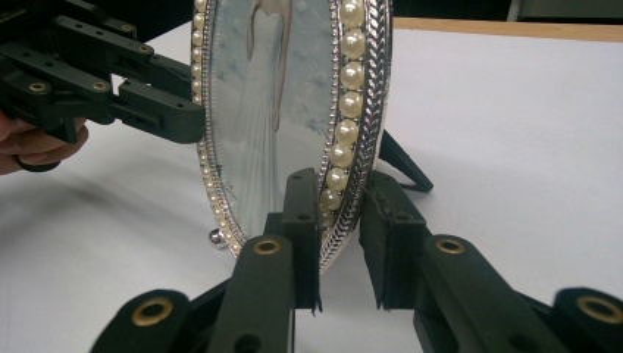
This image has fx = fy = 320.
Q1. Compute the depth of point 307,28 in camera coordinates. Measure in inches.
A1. 3.7

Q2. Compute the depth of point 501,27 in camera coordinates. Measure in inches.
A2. 14.7

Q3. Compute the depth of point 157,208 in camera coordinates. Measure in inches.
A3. 8.8

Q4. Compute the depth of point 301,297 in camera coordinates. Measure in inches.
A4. 2.9

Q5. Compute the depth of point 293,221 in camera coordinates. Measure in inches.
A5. 2.8

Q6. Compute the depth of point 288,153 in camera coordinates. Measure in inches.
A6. 4.5

